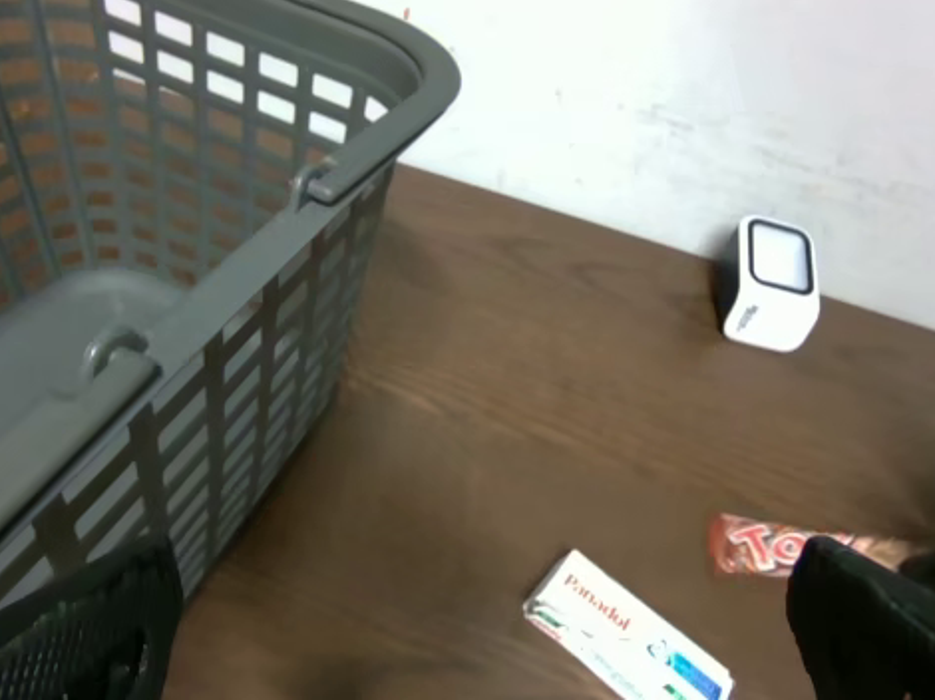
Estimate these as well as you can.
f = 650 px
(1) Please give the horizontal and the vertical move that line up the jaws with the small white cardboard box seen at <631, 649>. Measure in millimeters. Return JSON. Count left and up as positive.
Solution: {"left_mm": -93, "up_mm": -271}
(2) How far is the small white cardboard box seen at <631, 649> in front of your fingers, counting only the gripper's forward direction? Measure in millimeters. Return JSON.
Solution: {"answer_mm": 201}
